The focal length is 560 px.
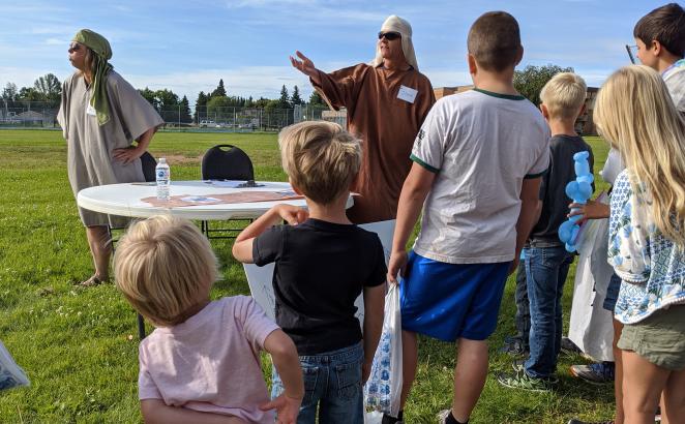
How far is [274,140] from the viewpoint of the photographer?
117ft

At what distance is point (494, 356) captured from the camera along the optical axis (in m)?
3.42

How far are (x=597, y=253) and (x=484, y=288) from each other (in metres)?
0.71

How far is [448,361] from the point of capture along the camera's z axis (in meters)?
3.32

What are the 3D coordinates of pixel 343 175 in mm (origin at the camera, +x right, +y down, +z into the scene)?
(2, -113, 1721)

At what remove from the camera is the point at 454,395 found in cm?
244

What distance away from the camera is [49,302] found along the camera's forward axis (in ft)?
13.5

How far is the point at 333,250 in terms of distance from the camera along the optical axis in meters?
1.70

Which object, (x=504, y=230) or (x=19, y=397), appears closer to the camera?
(x=504, y=230)

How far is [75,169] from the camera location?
14.5 feet

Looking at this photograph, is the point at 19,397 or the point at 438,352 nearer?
the point at 19,397

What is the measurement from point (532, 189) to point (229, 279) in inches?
121

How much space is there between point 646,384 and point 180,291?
155 cm

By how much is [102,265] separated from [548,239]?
11.6 ft

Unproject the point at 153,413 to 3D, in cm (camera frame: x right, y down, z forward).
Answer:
(-51, 54, 150)

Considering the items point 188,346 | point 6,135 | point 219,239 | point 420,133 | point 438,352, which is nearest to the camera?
point 188,346

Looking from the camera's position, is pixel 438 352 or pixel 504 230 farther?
pixel 438 352

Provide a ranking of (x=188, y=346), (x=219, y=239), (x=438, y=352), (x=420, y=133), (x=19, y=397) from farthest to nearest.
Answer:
(x=219, y=239)
(x=438, y=352)
(x=19, y=397)
(x=420, y=133)
(x=188, y=346)

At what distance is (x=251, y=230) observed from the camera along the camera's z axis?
191 centimetres

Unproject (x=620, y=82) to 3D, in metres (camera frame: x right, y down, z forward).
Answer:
(0.92, -0.43, 1.86)

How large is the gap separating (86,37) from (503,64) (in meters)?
3.22

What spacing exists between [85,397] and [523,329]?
246 centimetres

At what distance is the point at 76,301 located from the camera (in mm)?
4125
